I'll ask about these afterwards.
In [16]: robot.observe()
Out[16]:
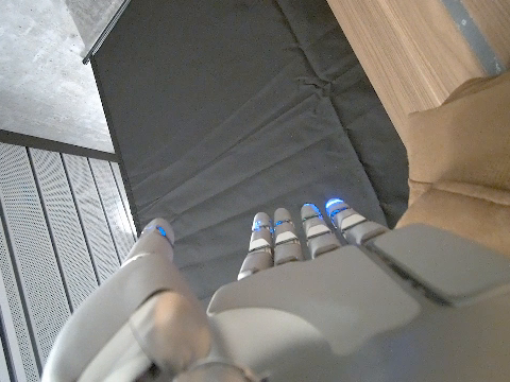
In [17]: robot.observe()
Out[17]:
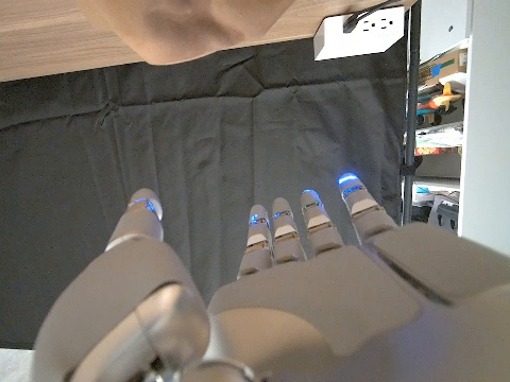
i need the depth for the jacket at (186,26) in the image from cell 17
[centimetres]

18.6

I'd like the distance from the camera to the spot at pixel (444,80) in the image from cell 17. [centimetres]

143.5

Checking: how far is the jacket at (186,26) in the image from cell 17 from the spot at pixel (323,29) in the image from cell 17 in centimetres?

37.4

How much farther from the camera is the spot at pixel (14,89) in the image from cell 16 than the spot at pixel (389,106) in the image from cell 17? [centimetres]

36.3

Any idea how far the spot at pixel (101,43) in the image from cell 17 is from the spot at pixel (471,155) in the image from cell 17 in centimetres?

161.4

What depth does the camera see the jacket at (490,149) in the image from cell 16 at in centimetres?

14.2

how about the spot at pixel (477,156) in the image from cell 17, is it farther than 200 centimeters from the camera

no

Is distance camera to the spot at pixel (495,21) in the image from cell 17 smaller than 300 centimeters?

yes

